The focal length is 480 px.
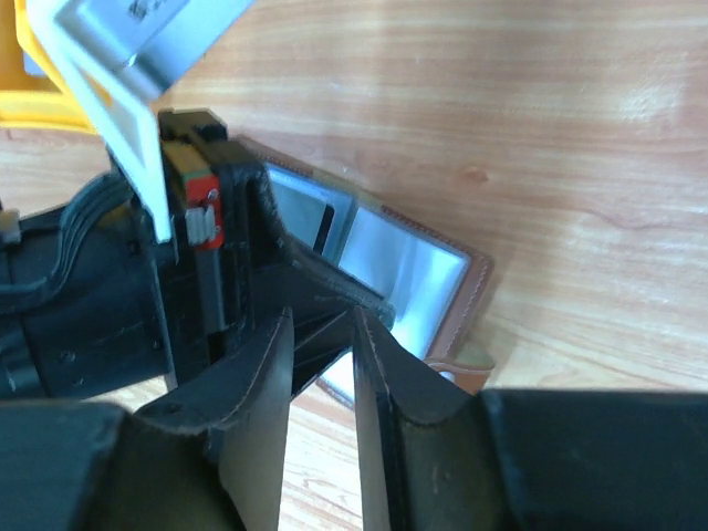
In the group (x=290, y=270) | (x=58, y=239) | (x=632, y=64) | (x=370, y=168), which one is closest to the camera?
(x=58, y=239)

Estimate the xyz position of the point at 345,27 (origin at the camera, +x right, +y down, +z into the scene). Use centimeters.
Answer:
(-0.4, -11.2, 22.2)

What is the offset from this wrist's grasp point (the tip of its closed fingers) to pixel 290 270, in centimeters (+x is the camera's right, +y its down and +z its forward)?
(-0.5, -1.6, 0.8)

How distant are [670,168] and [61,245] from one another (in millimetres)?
205

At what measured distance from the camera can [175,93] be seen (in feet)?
0.888

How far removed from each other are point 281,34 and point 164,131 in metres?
0.133

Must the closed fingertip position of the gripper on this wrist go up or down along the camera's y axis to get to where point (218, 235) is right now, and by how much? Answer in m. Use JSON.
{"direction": "up", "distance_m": 0.025}

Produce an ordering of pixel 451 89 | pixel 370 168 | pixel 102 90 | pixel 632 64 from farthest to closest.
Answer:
pixel 370 168
pixel 451 89
pixel 632 64
pixel 102 90

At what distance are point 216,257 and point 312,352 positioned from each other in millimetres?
80

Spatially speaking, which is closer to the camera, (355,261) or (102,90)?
(102,90)

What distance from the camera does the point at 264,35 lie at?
24.0 cm

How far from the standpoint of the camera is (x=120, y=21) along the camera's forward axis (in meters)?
0.094

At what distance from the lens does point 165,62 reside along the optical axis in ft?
0.331

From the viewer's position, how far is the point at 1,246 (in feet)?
0.379

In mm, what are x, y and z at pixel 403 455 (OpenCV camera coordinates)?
(5, 19, 49)

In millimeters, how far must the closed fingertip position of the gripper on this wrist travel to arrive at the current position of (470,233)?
100

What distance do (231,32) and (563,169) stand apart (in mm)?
180

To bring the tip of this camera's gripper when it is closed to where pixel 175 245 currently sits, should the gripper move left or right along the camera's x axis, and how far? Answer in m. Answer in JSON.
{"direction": "left", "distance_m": 0.027}

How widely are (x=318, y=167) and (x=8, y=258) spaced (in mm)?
152

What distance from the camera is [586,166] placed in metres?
0.193

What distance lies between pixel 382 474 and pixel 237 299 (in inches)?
3.24

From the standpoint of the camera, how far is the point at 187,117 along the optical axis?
13.8cm

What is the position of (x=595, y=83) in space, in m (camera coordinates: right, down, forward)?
(0.092, -0.070, 0.186)

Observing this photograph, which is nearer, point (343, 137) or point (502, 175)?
point (502, 175)

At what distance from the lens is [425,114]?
214mm

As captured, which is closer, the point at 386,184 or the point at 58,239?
the point at 58,239

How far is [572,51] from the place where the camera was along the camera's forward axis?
18.8cm
